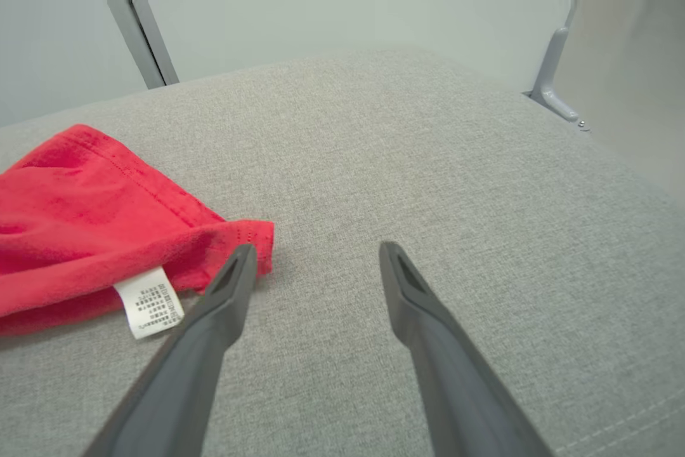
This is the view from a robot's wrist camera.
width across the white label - 0.025 m.
